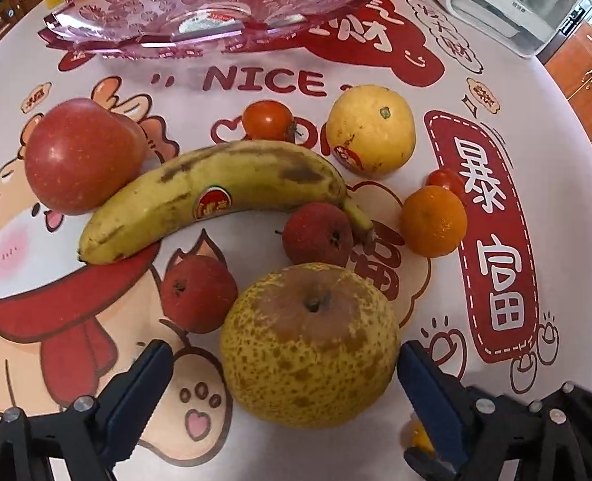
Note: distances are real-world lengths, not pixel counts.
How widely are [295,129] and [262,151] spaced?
55 millimetres

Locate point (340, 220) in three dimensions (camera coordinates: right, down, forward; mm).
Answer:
(21, -9, 138)

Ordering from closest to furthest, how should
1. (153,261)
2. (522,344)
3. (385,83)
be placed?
(153,261), (522,344), (385,83)

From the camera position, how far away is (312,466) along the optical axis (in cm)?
12.0

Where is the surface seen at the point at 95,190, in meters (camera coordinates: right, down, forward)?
(-0.093, -0.025, 0.112)

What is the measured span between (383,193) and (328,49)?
6.16 inches

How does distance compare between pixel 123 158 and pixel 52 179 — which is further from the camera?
pixel 123 158

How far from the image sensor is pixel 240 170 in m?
0.131

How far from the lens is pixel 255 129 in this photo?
6.36 inches

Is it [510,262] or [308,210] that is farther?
[510,262]

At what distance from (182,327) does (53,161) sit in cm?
9.8

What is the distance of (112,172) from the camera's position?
11.5cm

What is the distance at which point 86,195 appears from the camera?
0.361ft

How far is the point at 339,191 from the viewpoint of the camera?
15.0cm

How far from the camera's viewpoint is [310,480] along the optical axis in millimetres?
117

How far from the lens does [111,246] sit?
11.9 centimetres

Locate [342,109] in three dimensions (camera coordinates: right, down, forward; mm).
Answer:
(25, -71, 145)

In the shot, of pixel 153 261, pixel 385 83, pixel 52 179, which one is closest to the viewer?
pixel 52 179

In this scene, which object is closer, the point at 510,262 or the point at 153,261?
the point at 153,261

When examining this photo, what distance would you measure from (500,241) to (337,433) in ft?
0.596

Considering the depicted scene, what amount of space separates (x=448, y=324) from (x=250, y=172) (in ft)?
0.474

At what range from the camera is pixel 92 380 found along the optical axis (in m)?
0.115

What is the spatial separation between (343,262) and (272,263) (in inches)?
1.49
